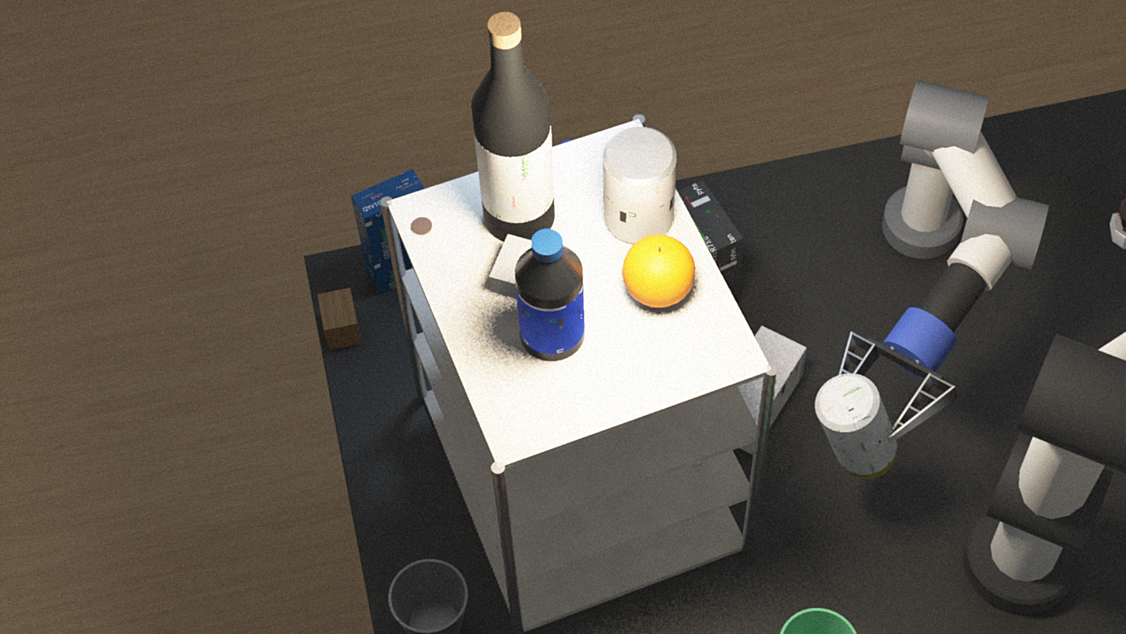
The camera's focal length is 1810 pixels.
The can seen at [639, 183] lies at roughly 1.80 meters from the camera.
The point at [247, 238] sits 3.58 meters from the camera.
The direct distance between the bottle seen at [550, 298] and the can seen at [639, 183] works out to 0.16 meters.
The real-world distance between the block seen at [339, 319] and the point at [723, 509] is approximately 0.54 meters.
For the bottle seen at [550, 298] versus the point at [723, 509], closer to the camera is the bottle seen at [550, 298].
The point at [703, 380] has a depth from the camera of 1.80 meters.
The Euclidean distance from the point at [600, 594] to the point at [247, 238] measures 1.67 meters.
Depth-wise, of the point at [965, 233] and the point at [196, 595], the nearer is the point at [965, 233].
